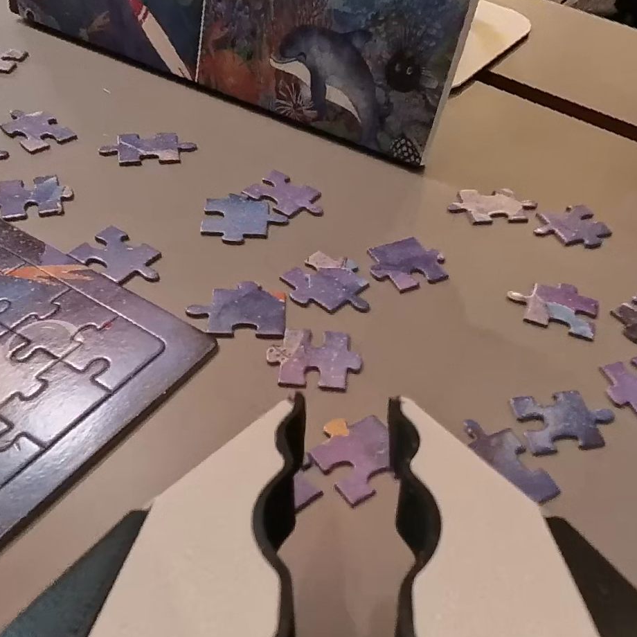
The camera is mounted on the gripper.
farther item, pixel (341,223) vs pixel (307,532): Pixel (341,223).
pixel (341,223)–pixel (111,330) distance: 12.6 cm.
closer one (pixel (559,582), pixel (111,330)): Pixel (559,582).
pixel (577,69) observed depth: 44.7 cm.
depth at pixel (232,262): 27.6 cm.
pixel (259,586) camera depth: 7.3 cm.
